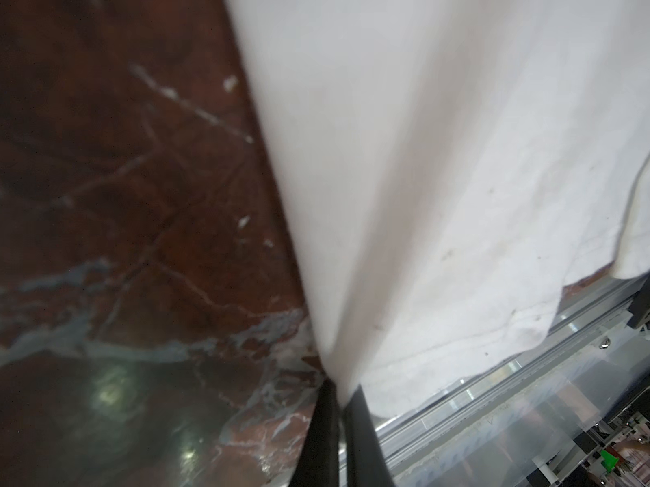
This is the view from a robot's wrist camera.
From where this photo was taken, how far away is pixel x=308, y=380 in inches? Tell me briefly. That's 3.6 in.
Give me the depth of pixel x=523, y=245. Give it in inches. Tell me briefly. Roughly 3.0 in.
Need the farther of pixel x=63, y=442 and pixel x=120, y=90 from the camera. Tell me briefly. It would be pixel x=63, y=442.
How far are pixel x=204, y=378 and pixel x=120, y=90 from each other in inches? Tell me briefly. It comes to 2.5 in.
